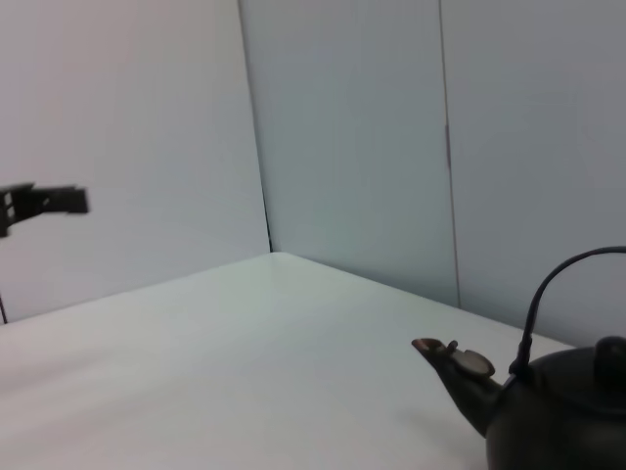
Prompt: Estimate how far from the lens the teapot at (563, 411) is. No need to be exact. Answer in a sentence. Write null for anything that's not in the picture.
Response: Measured from the camera, the teapot at (563, 411) is 29 cm away.

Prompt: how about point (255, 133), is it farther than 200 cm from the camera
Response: no

